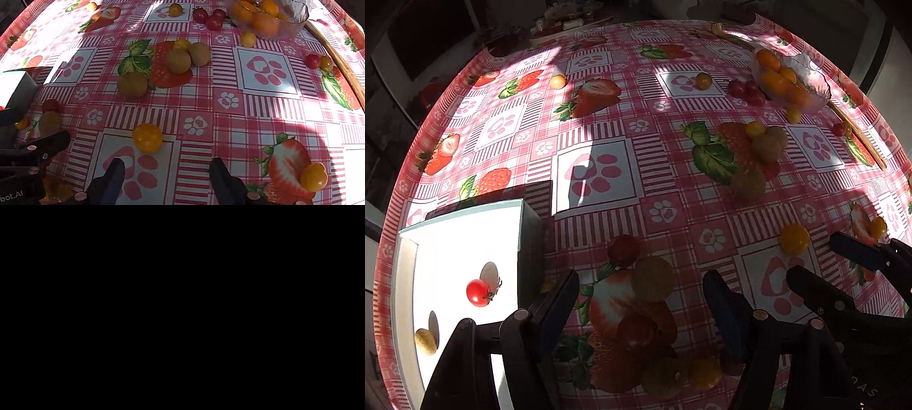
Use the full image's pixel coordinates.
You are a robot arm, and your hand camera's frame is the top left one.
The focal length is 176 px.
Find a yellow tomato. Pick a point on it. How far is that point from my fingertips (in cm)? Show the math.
Where the fingertips would meet: pixel (167, 165), depth: about 12.9 cm
Yellow tomato: pixel (147, 137), depth: about 12.7 cm
Ahead = object depth - fingertip depth = 12.7 - 12.9 = -0.2 cm
Right of the fingertips: about -1.5 cm
Down from the fingertips: about -2.2 cm
Straight-line distance = sqrt(ahead^2 + right^2 + down^2) = sqrt((-0.2)^2 + (-1.5)^2 + (-2.2)^2) = 2.7 cm
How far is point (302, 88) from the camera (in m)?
0.15
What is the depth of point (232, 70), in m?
0.17
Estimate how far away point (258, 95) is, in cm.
15.2
